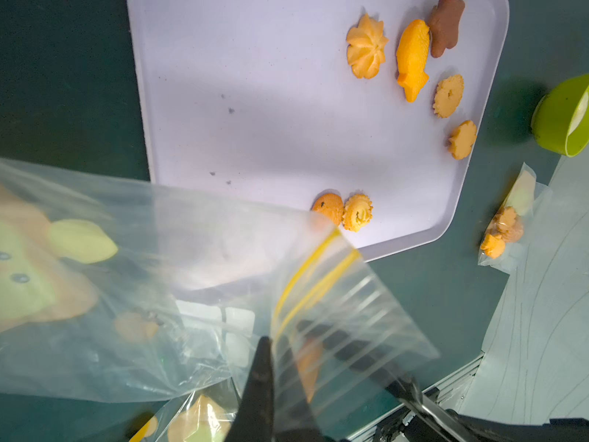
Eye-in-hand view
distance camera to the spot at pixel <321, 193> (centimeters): 24.7
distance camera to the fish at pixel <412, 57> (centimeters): 23.1
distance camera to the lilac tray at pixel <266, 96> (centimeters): 18.7
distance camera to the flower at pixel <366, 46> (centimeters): 20.9
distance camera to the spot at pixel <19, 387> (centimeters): 16.4
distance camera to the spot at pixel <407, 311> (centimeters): 42.6
